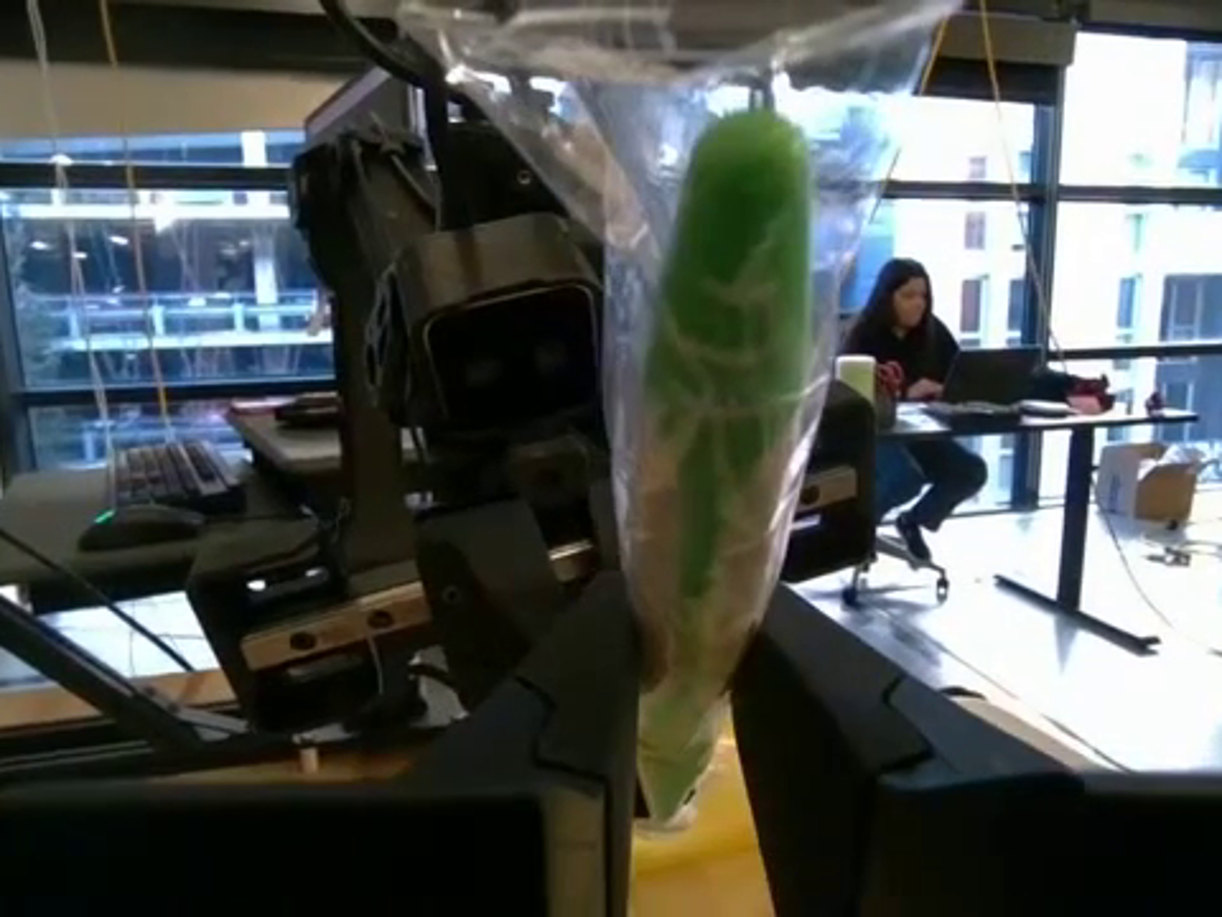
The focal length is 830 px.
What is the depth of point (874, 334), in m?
2.869
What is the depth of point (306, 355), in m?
3.320
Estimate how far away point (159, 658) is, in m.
0.756
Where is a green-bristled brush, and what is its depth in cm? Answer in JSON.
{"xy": [729, 365], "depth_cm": 7.0}
